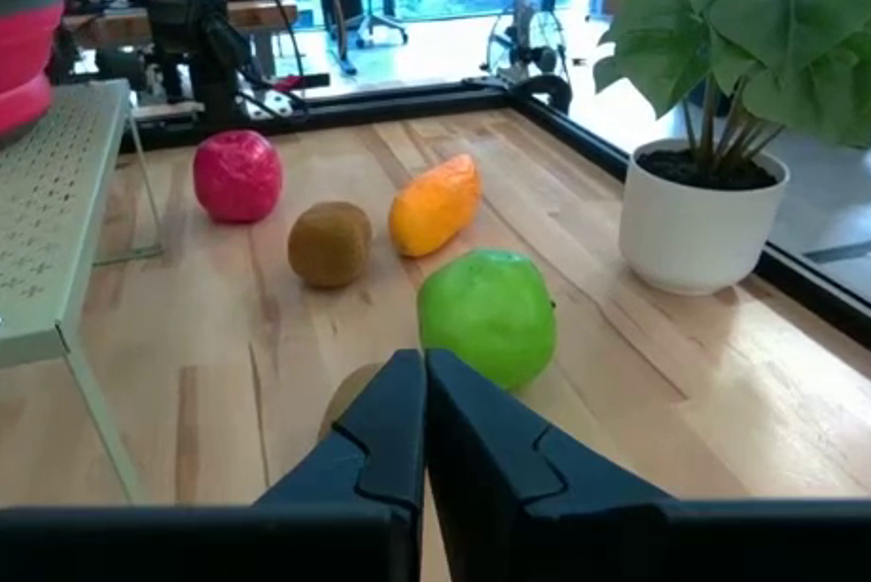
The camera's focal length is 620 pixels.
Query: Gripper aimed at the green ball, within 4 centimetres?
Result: No
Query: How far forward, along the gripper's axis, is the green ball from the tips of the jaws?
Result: Approx. 18.8 centimetres
